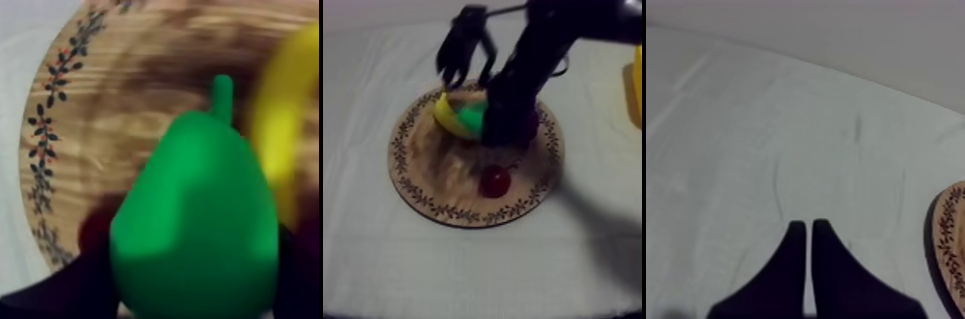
Query: What depth would a depth sensor at the camera report for the spot at pixel (310, 38)? I need it in metres. A rough figure will do.
Result: Roughly 0.17 metres.
Query: Need depth of the board at (127, 94) from the camera. I need it in metres. A rough figure will do.
Result: Roughly 0.21 metres.
Query: How far off is the board at (127, 94) from the spot at pixel (103, 75)? I need it in metres. A rough figure will do.
Result: Roughly 0.02 metres.
Query: I need to know which of the spot at pixel (226, 57) and the spot at pixel (21, 242) is farther from the camera.
Result: The spot at pixel (21, 242).
Query: Depth estimate for the spot at pixel (103, 75), please. I need it in metres. A rough figure will do.
Result: Roughly 0.22 metres.
